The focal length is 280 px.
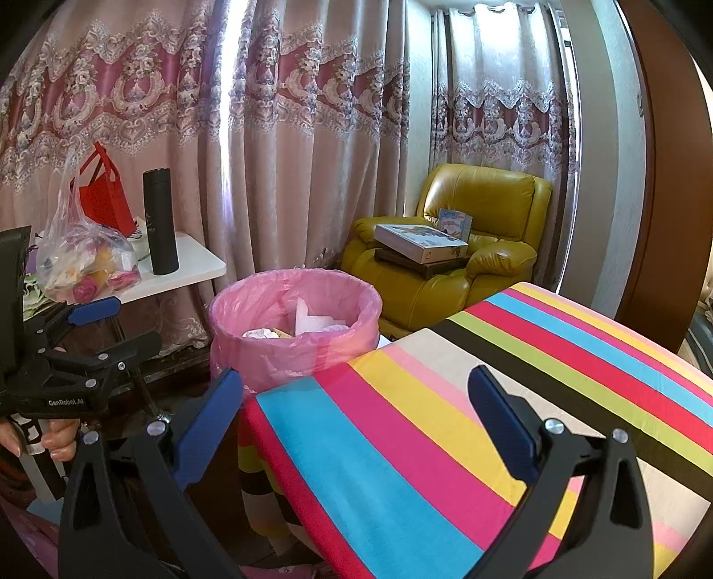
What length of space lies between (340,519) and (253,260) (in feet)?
3.529

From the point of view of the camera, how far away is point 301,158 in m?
1.140

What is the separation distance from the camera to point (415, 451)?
19.6 centimetres

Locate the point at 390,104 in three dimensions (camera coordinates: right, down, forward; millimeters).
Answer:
(210, -1151, 1387)

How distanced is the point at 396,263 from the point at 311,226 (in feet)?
1.652

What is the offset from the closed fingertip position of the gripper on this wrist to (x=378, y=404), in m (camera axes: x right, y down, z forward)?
(0.020, 0.071, 0.119)

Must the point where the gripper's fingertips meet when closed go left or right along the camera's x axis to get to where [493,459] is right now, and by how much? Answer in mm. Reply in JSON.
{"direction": "right", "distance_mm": 114}

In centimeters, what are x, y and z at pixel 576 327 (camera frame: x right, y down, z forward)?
(37.9, 5.9, 35.8)

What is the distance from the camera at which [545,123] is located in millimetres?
1178

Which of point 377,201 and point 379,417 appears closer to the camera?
point 379,417

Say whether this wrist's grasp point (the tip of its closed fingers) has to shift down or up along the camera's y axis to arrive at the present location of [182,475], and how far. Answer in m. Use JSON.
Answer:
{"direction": "down", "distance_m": 0.017}

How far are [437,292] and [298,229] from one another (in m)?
0.706

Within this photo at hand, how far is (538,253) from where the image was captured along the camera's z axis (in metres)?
1.453

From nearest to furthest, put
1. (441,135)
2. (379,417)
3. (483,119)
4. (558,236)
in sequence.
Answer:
(379,417), (558,236), (483,119), (441,135)

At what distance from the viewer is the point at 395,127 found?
1.442 m

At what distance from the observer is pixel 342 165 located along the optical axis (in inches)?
52.81

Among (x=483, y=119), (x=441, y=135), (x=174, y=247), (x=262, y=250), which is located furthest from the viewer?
(x=441, y=135)

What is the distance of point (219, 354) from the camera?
0.962 ft

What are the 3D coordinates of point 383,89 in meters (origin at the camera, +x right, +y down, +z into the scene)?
(0.156, -1.188, 1.276)

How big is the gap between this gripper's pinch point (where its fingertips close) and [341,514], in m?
0.120

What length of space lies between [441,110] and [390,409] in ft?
6.846

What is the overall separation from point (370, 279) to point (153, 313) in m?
1.018

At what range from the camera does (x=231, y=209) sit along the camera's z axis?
3.158 feet

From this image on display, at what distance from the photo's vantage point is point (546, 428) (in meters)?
0.062

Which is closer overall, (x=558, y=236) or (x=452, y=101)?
(x=558, y=236)

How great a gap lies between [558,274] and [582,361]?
1.504m

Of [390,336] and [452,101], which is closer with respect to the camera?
[390,336]
